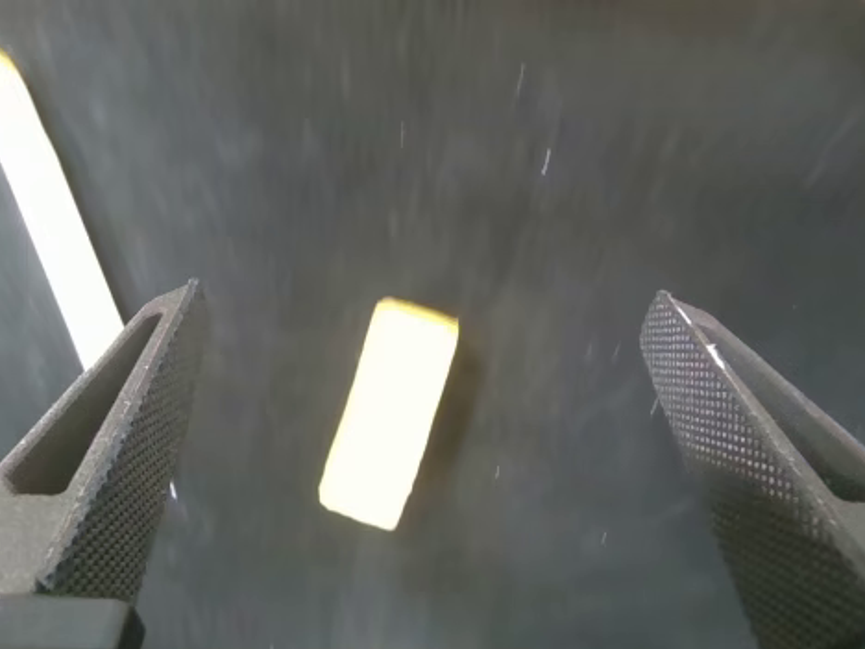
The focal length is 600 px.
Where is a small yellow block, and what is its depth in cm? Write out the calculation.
Location: (377, 446)
Opposite edges: (356, 518), (421, 308)
Size in pixels = sqrt((421 - 356)^2 + (518 - 308)^2) = 220 px
True size ≈ 6.9 cm
Distance = focal length * true size / size in pixels = 600 * 6.9 / 220 = 18.8 cm
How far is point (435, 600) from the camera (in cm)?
22.5
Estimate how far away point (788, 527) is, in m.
0.081
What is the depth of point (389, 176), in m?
0.207
